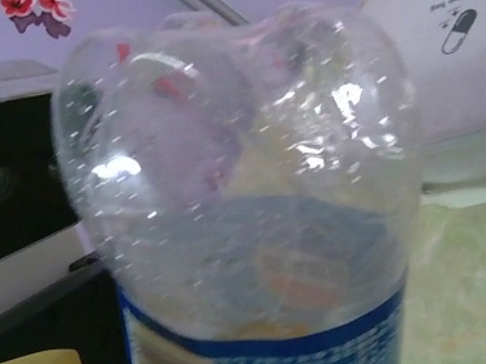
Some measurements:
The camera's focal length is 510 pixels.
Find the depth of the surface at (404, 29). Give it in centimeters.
Estimated at 43.4 cm.
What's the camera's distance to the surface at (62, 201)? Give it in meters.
Depth: 0.135 m.
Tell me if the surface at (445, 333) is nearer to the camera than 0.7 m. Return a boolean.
true
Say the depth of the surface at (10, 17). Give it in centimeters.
It's 68.2 cm away.
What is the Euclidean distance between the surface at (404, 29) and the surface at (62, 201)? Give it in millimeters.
Estimated: 380 mm.
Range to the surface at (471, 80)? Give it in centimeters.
About 35.1 cm.
